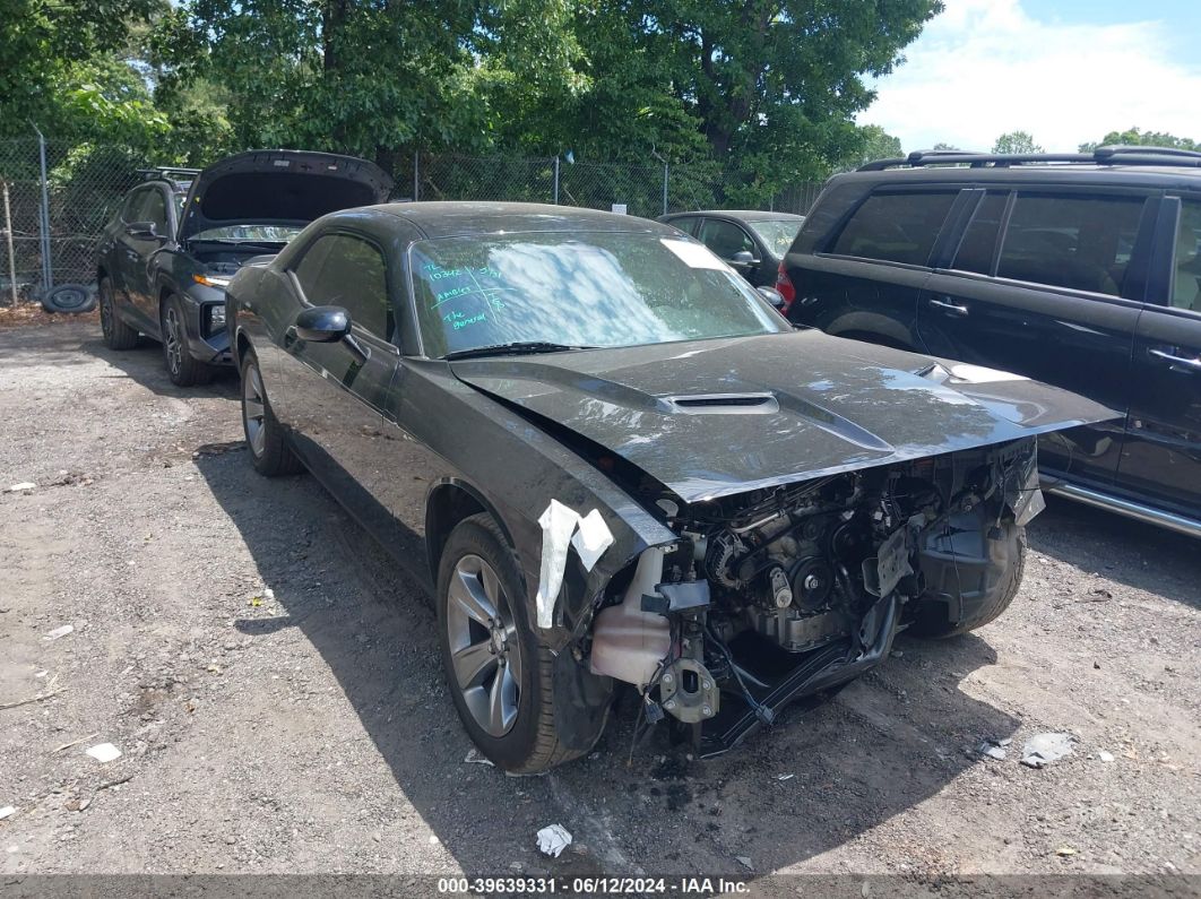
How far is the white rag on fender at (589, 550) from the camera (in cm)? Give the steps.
Endpoints: (608, 526), (537, 624)
Actual size ≈ 32.4 cm
Size in the image = √((608 - 537)² + (624 - 526)²) = 121 px
Focal length ≈ 980 px
Distance from the camera = focal length · actual size / size in the image = 980 · 32.4 / 121 = 262.4 cm
